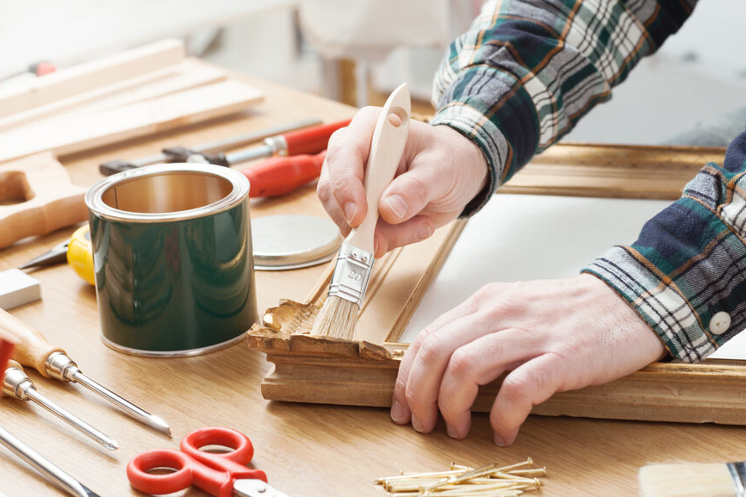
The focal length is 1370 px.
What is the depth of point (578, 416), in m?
0.893
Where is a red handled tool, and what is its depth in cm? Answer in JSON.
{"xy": [216, 474], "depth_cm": 81.7}
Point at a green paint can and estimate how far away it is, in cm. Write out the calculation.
Position in the image: (172, 259)
Opposite edges: (167, 164), (177, 356)
Size in the image = √((177 − 167)² + (356 − 164)²) = 192 px
Real size ≈ 13.1 cm
Distance from the camera = focal length × real size ÷ size in the image = 1370 × 13.1 ÷ 192 = 93.5 cm
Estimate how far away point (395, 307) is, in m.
0.976
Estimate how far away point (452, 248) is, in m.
1.084
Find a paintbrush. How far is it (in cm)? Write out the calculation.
Position in the image: (363, 233)
Opposite edges: (332, 337), (405, 83)
Size in the image = √((405 − 332)² + (337 − 83)²) = 264 px
Real size ≈ 18.3 cm
Distance from the camera = focal length × real size ÷ size in the image = 1370 × 18.3 ÷ 264 = 95.0 cm
